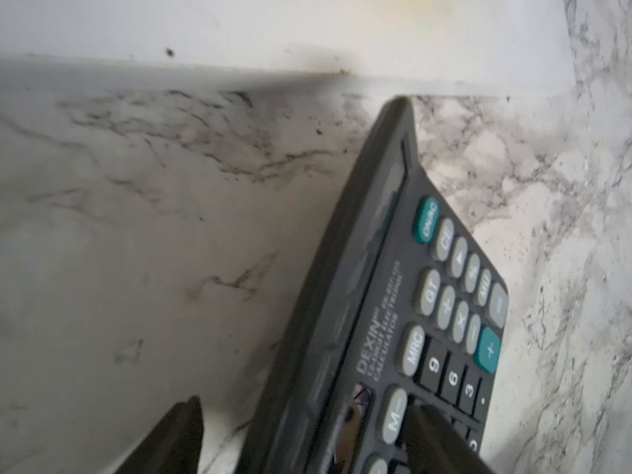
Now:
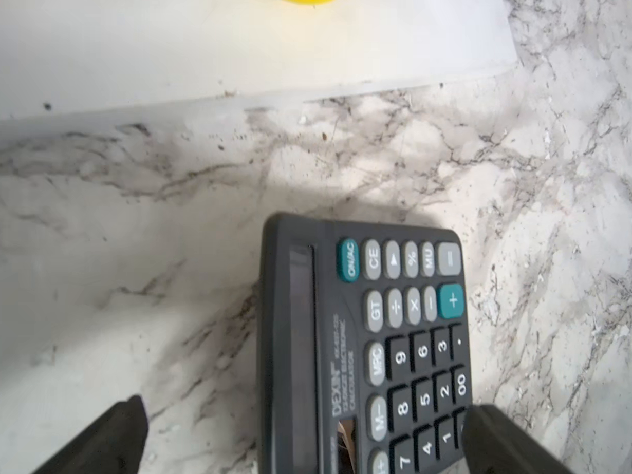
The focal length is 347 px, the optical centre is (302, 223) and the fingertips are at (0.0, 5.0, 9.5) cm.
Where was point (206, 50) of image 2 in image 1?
[325, 20]
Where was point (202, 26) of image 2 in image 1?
out of view
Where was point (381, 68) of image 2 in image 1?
[472, 71]
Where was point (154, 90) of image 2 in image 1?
[274, 54]
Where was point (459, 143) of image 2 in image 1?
[520, 160]
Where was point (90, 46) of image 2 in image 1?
out of view
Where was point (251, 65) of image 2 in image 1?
[364, 45]
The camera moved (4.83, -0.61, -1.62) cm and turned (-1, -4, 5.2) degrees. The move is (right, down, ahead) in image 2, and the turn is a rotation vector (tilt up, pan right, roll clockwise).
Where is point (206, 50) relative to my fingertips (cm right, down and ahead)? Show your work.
Match in image 1: (325, 20)
Lens distortion: small
Without the rotation = (325, 20) rotated by (1, 4, -5.2) degrees = (331, 8)
Shift in x = 331 - 206 = 125 px
Pixels from centre = 331 - 302 = 29 px
Depth = (focal length * move right - pixels from centre * move ahead) / shift = (347 * 4.83 - 29 * (-1.62)) / 125 = (1676.01 - (-46.98)) / 125 = 1722.99 / 125 = 13.8 cm
Right of the camera ~ -3.8 cm
Down from the camera ~ -6.5 cm
Offset = (right, down, depth) - fingertips = (-3.8, -6.5, 13.8) - (0.0, 5.0, 9.5) = (-3.8, -11.5, 4.3) cm
Would the fingertips close on that exact spot? no
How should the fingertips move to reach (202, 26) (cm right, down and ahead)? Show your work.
Match in image 1: out of view, so can't triangulate
Depth by eye ~ 13.7 cm
Right of the camera ~ -4.0 cm
Down from the camera ~ -7.3 cm
Offset = (right, down, depth) - fingertips = (-4.0, -7.3, 13.7) - (0.0, 5.0, 9.5) = (-4.0, -12.3, 4.2) cm
Would the fingertips close on that exact spot? no
